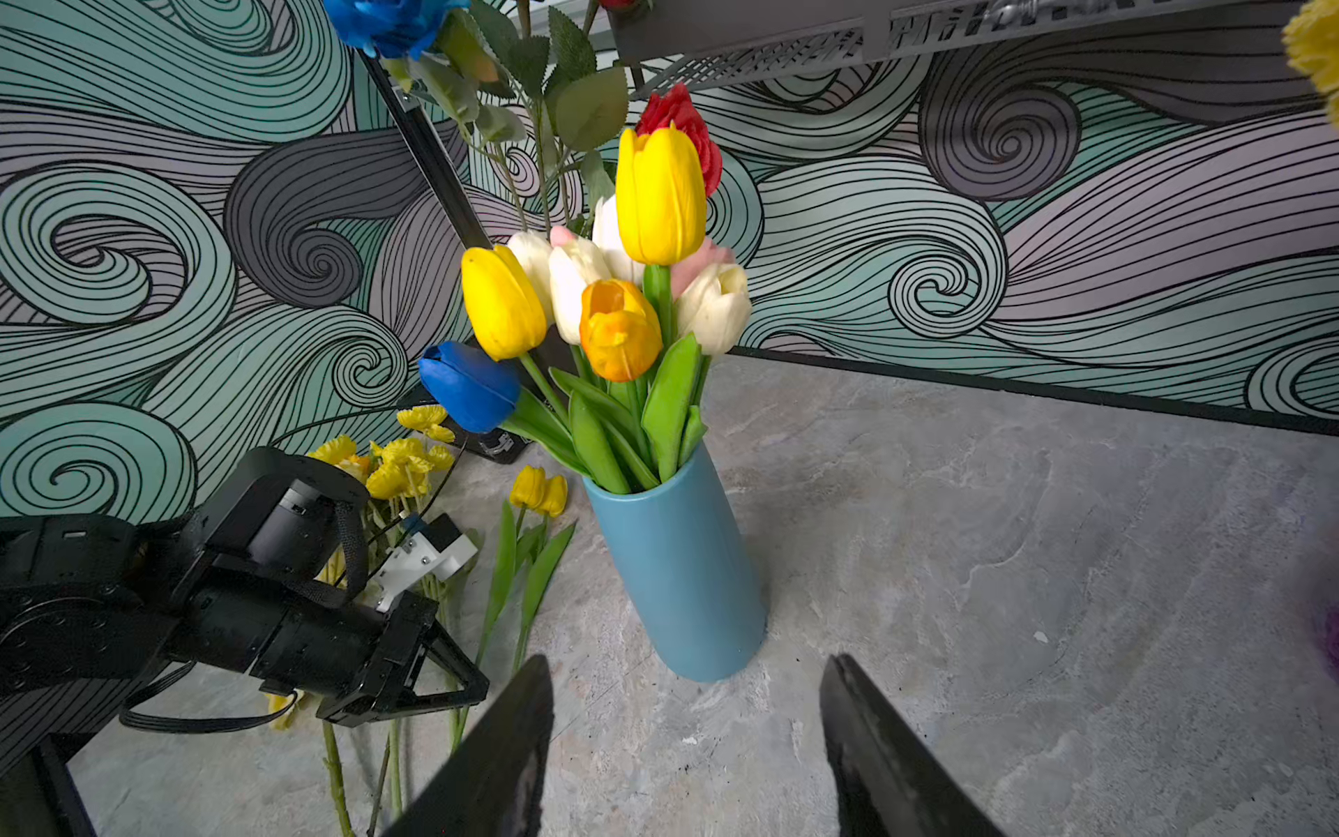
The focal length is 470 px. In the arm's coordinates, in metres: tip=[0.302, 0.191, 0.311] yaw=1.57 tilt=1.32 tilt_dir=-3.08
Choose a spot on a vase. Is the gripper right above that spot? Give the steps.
Vase: pixel (682, 572)
Going straight down, the gripper lands: below the image
Gap right in the image ≈ -0.037 m
Gap up in the image ≈ 0.121 m
Image right, in the arm's axes = (cos(yaw), sin(yaw)) = (cos(1.57), sin(1.57)) = (0.001, 1.000)
Image up, in the arm's axes = (-sin(yaw), cos(yaw)) = (-1.000, 0.001)
Move = gap right × image right + gap up × image up = -0.037 × (0.001, 1.000) + 0.121 × (-1.000, 0.001) = (-0.121, -0.037) m
New position = tip + move = (0.302, 0.191) + (-0.121, -0.037) = (0.181, 0.154) m
Length of the move = √((-0.121)² + (-0.037)²) = 0.127 m
Lined up (within 0.02 m)? 0.127 ≥ 0.02, so no
